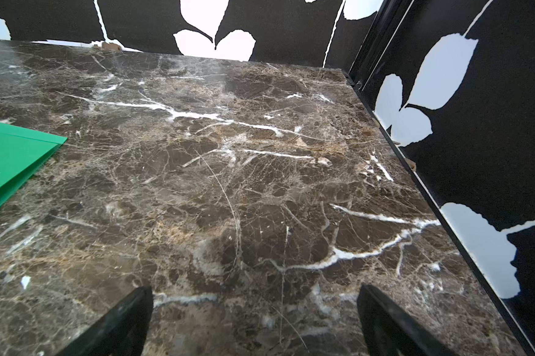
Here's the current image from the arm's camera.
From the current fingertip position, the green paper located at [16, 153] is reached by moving 0.216m left, 0.024m up and 0.114m forward.
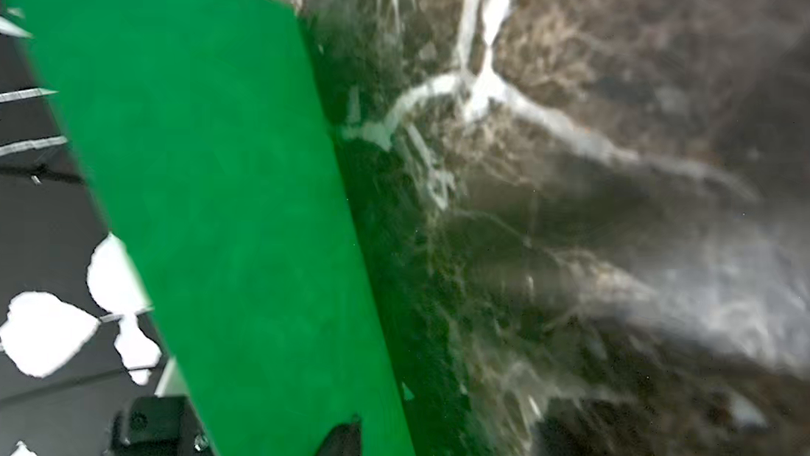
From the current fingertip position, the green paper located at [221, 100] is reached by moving 0.052m left, 0.047m up and 0.046m forward.
